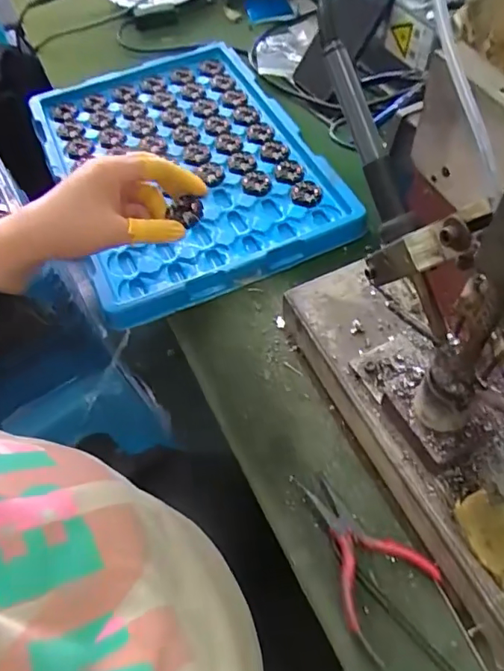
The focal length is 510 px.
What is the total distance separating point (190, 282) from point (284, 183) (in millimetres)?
164

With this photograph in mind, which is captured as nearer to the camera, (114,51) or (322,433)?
(322,433)

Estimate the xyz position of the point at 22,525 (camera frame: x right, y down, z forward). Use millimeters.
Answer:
(-119, 99, 265)

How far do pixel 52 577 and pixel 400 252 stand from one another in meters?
0.248

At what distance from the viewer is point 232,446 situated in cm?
40.9

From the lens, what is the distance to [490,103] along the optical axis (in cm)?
21.1

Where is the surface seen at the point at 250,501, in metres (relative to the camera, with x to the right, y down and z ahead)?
(-0.001, 0.184, 0.559)

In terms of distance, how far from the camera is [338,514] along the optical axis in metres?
0.364

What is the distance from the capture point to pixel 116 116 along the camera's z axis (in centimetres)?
64.8

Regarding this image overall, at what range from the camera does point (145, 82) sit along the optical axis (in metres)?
0.678

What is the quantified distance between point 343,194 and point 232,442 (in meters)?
0.279

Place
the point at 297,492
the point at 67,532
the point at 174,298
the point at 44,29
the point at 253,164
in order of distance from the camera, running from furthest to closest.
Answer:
the point at 44,29 → the point at 253,164 → the point at 174,298 → the point at 297,492 → the point at 67,532

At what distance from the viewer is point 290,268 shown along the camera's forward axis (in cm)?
50.3

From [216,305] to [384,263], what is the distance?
0.741ft

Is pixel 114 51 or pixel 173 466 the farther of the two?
pixel 114 51

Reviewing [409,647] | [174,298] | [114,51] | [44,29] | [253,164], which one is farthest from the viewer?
[44,29]

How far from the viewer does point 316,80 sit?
0.647 metres

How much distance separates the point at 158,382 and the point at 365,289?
1.065 m

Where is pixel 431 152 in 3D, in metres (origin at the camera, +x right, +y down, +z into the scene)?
(0.094, -0.096, 0.268)

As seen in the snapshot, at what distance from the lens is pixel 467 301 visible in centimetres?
25.1

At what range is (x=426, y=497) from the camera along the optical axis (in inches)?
12.80

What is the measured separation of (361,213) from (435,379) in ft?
0.872

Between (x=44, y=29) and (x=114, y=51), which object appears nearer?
(x=114, y=51)
